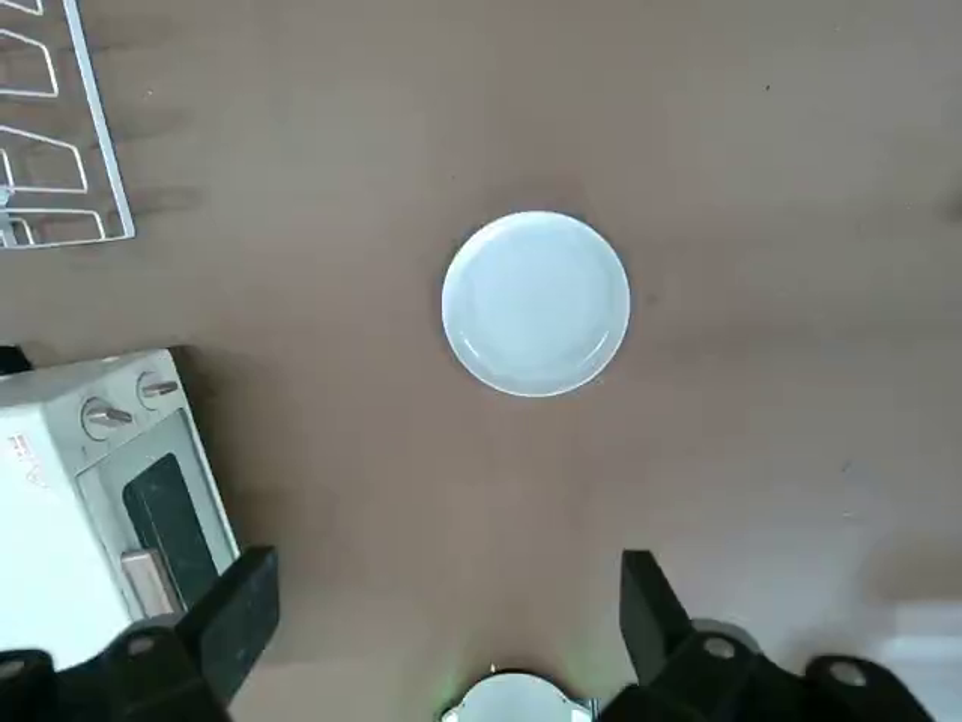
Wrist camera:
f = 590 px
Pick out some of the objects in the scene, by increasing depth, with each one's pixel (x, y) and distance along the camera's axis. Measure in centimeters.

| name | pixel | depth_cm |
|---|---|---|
| white toaster oven | [113, 516] | 49.0 |
| white plate | [535, 304] | 58.5 |
| white wire dish rack | [60, 181] | 58.7 |

